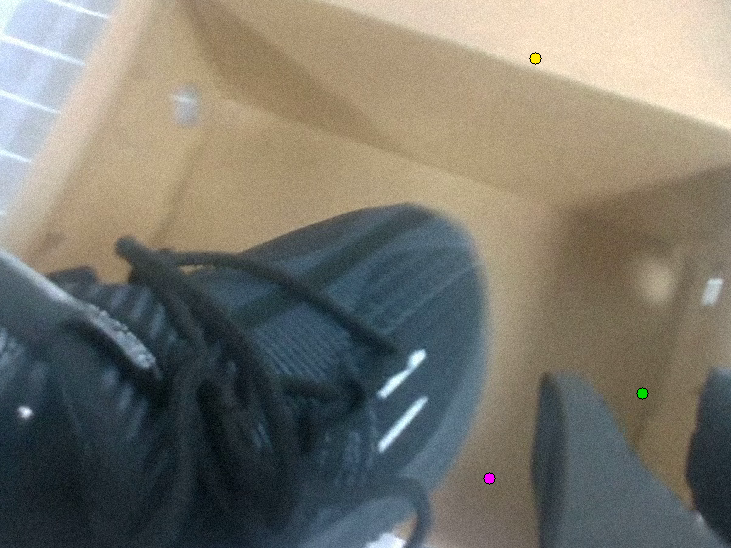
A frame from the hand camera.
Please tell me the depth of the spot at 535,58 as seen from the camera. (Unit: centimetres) 33.8 centimetres
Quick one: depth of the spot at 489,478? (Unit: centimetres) 40.1 centimetres
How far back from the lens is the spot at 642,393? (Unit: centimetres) 40.7 centimetres
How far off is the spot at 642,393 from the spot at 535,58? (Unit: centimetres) 19.4 centimetres
